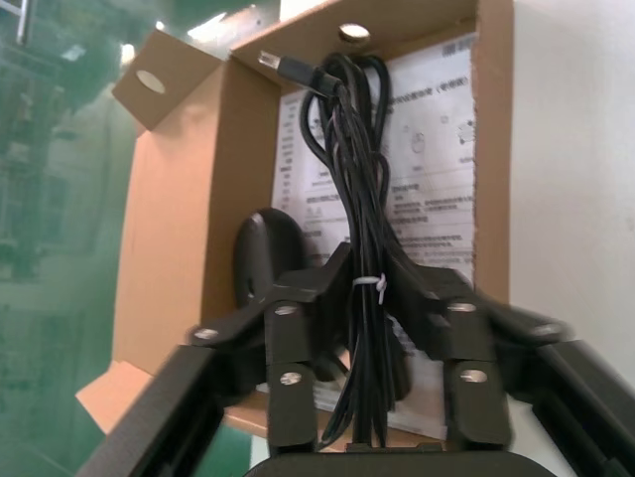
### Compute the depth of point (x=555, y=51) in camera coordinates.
Around 211 mm.

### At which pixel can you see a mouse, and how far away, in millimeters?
(x=264, y=249), 246 mm

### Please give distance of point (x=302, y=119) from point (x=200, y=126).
Somewhere around 88 mm.

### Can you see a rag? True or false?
False

